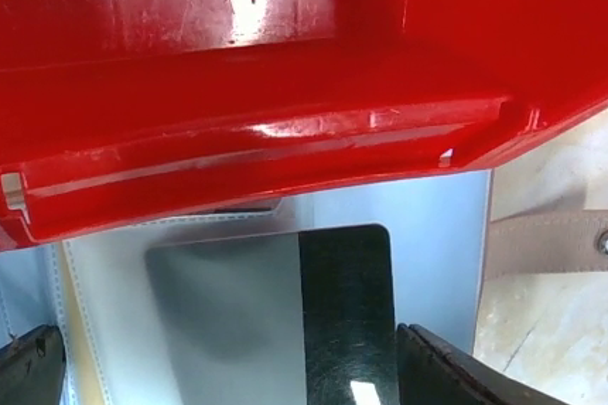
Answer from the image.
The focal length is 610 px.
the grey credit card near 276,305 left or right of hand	Right.
